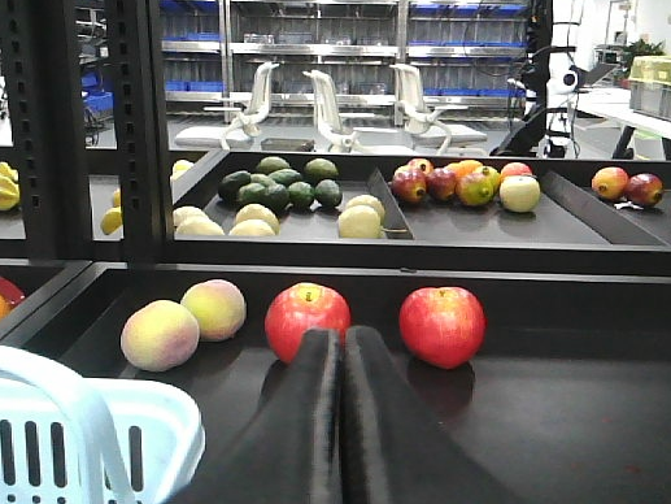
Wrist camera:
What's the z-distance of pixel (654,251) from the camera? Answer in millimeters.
About 917 millimeters.

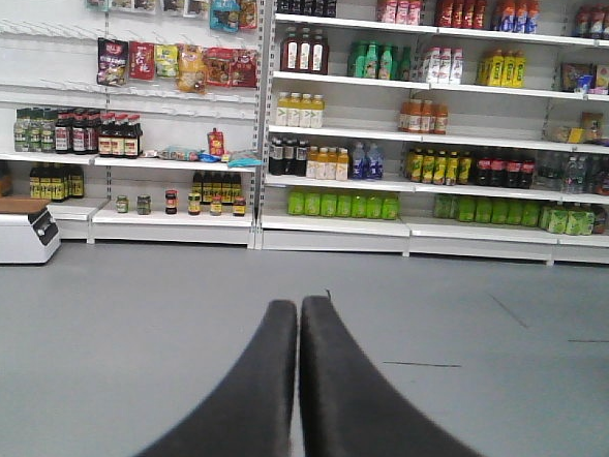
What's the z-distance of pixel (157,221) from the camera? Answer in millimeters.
About 2810 millimeters.

